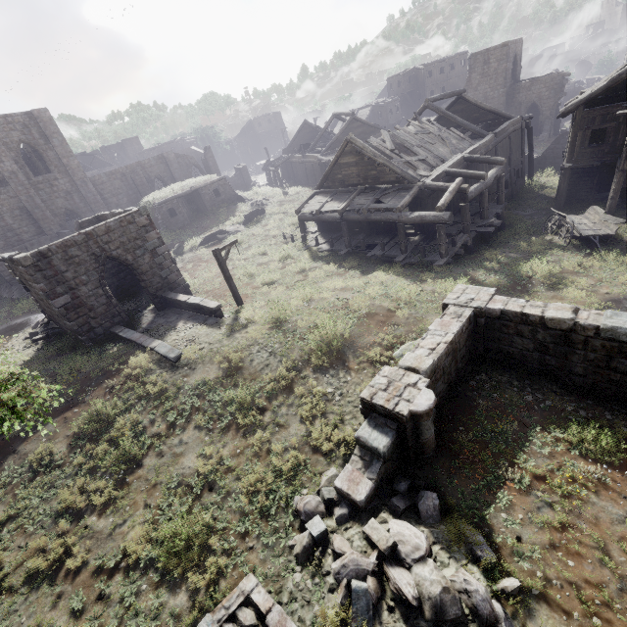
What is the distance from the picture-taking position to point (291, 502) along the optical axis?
25.4 feet

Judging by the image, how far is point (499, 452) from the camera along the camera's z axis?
797 centimetres

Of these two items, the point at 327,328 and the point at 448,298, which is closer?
the point at 448,298

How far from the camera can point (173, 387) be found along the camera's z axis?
11.5 metres

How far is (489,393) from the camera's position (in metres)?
9.60

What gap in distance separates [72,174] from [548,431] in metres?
40.0

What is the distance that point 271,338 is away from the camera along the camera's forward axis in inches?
514

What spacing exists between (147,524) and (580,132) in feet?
92.9

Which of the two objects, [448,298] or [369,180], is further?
[369,180]

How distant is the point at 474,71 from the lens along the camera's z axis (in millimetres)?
39812

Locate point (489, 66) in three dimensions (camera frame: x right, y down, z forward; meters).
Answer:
(21.67, -30.48, 38.62)

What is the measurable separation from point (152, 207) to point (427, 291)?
2621 cm

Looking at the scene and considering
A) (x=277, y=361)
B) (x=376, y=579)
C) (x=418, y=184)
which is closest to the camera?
(x=376, y=579)

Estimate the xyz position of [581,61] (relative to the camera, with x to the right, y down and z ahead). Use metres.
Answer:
(61.54, -57.94, 72.00)

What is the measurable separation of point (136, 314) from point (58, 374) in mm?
6235

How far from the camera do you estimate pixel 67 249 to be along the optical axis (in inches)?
558

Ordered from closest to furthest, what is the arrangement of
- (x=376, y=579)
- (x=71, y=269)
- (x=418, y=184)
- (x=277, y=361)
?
1. (x=376, y=579)
2. (x=277, y=361)
3. (x=71, y=269)
4. (x=418, y=184)

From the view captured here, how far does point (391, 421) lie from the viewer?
7.50 metres

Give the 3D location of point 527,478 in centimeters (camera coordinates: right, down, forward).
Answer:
(495, 382, 725)

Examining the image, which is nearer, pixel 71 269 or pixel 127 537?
pixel 127 537

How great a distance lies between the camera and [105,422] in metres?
10.5

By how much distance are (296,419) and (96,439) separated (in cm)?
659

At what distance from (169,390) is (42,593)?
220 inches
